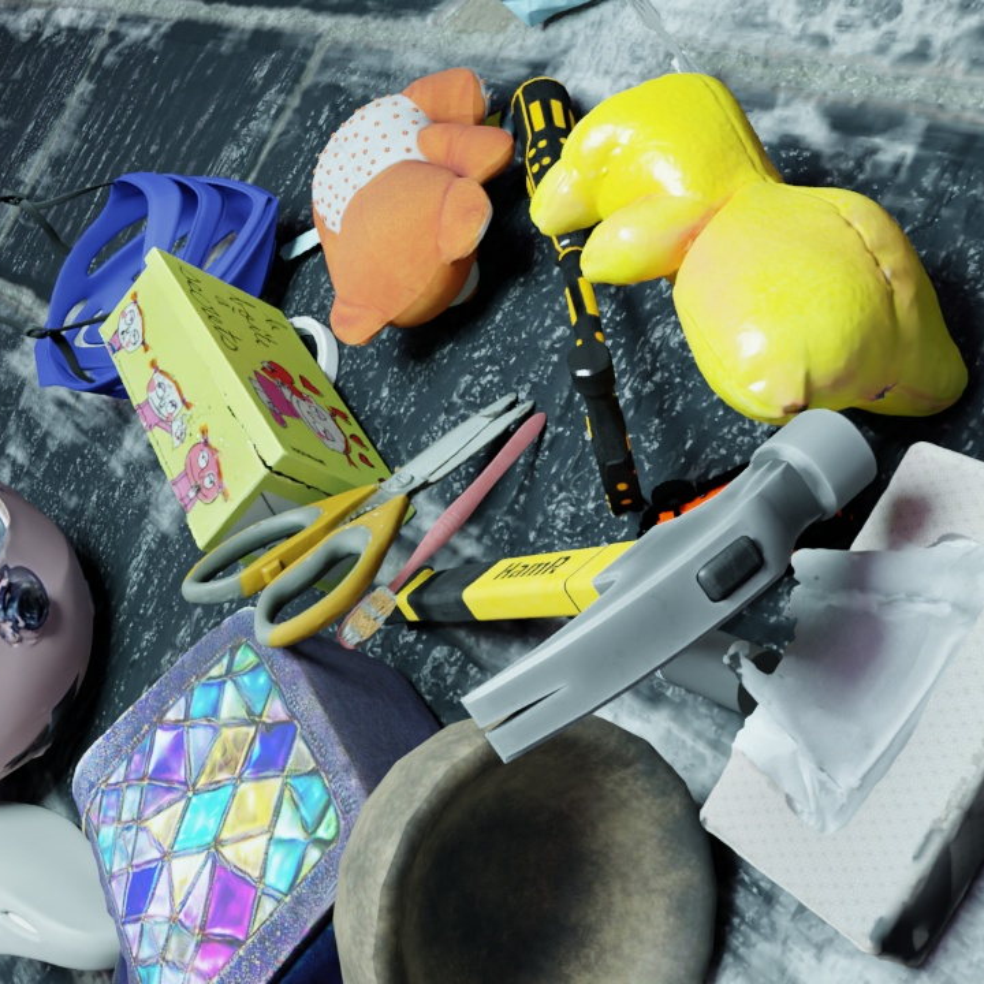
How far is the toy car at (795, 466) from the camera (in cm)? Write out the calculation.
Opposite edges: (646, 575), (848, 419)
True size across the view: about 11.2 cm
Size in the image = sqrt((848 - 646)^2 + (575 - 419)^2) = 255 px
Focal length: about 1250 px
Depth = focal length * true size / size in the image = 1250 * 11.2 / 255 = 54.9 cm
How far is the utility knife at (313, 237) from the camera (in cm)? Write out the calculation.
Opposite edges: (278, 253), (507, 124)
True size across the view: about 18.2 cm
Size in the image = sqrt((507 - 278)^2 + (253 - 124)^2) = 263 px
Depth = focal length * true size / size in the image = 1250 * 18.2 / 263 = 86.5 cm
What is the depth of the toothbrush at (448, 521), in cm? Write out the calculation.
Opposite edges: (546, 421), (342, 645)
True size across the view: about 15.8 cm
Size in the image = sqrt((546 - 342)^2 + (645 - 421)^2) = 303 px
Depth = focal length * true size / size in the image = 1250 * 15.8 / 303 = 65.2 cm
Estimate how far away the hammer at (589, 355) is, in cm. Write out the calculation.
Opposite edges: (533, 78), (636, 513)
True size across the view: about 23.9 cm
Size in the image = sqrt((636 - 533)^2 + (513 - 78)^2) = 447 px
Depth = focal length * true size / size in the image = 1250 * 23.9 / 447 = 66.8 cm
